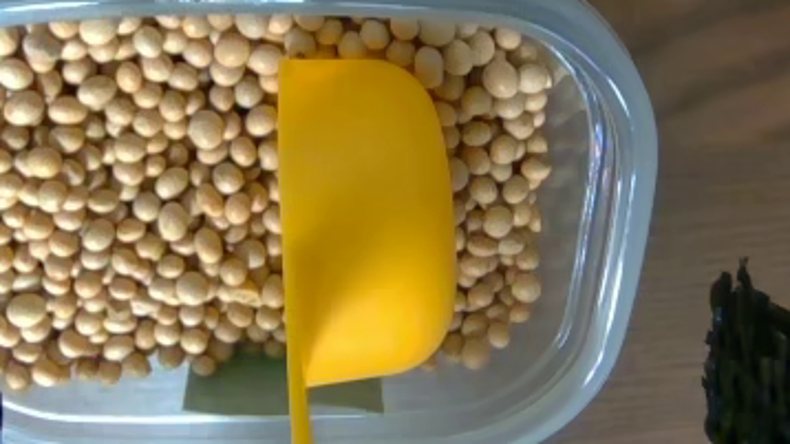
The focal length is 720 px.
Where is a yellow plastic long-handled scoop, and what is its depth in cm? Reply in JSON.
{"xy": [363, 162], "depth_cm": 13.4}
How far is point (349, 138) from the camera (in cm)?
13.4
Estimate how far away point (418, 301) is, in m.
0.14
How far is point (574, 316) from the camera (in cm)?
15.4
